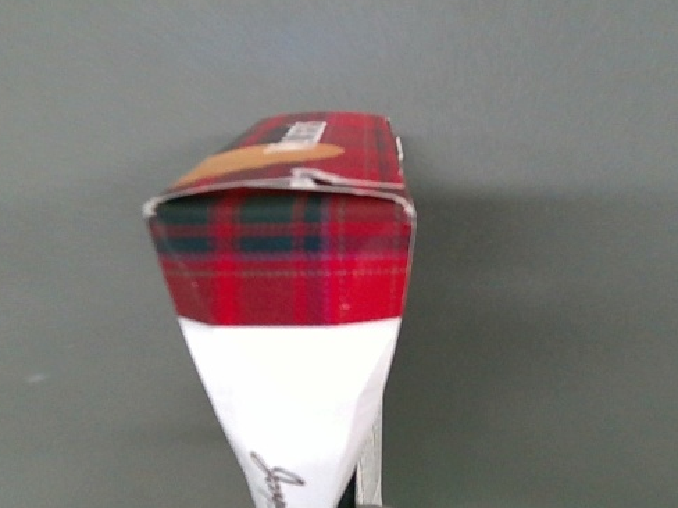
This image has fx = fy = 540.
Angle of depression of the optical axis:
71°
